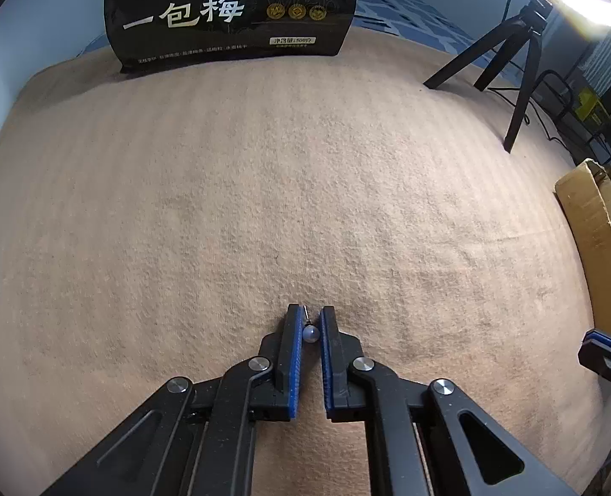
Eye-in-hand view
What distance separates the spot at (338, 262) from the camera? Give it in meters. 0.133
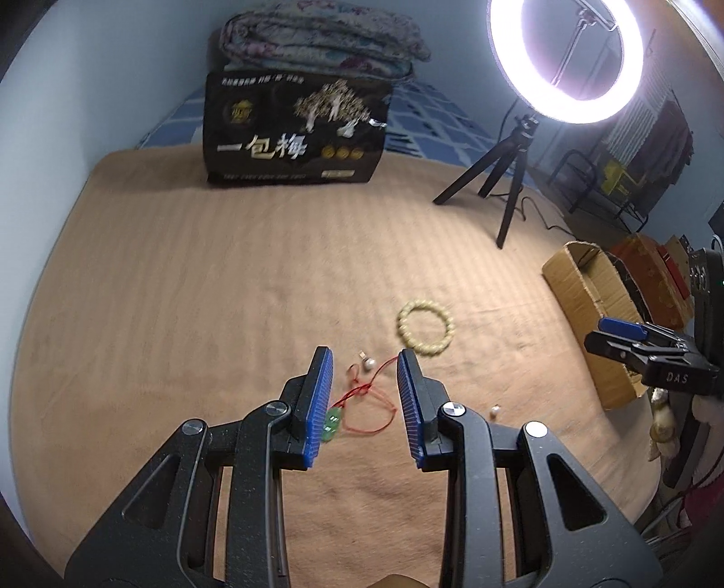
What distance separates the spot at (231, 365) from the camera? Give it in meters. 0.199
